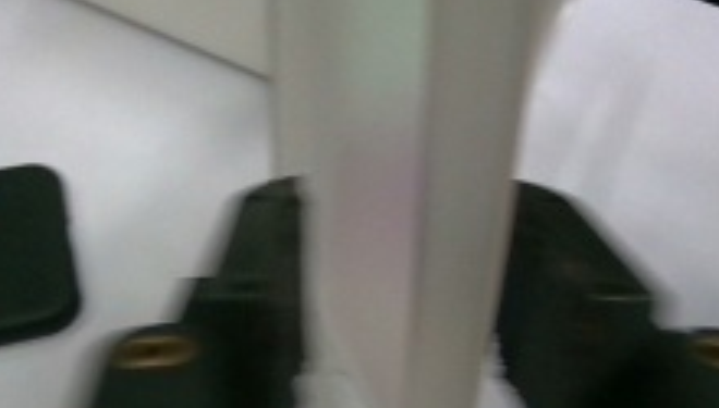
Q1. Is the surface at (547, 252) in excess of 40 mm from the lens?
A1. Yes

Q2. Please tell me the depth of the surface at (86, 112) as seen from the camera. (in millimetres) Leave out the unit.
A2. 308

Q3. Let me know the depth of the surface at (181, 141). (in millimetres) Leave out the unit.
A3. 304

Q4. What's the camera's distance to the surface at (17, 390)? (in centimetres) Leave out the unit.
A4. 21.7

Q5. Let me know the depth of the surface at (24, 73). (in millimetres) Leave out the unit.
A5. 321

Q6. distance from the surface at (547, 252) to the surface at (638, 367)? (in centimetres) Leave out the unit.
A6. 1.6

